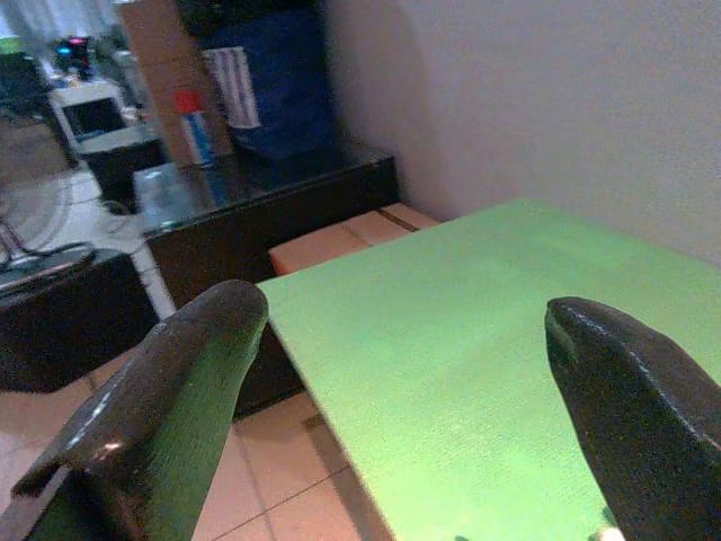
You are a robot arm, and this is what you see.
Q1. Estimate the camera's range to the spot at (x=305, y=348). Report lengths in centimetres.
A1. approximately 44.8 centimetres

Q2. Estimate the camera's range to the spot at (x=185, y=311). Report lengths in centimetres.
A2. approximately 8.4 centimetres

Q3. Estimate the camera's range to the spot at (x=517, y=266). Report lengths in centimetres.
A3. approximately 52.9 centimetres

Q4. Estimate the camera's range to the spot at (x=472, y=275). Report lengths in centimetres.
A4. approximately 52.5 centimetres

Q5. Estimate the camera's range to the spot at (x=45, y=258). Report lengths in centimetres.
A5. approximately 121.6 centimetres

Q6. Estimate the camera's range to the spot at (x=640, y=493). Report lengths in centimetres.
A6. approximately 7.2 centimetres

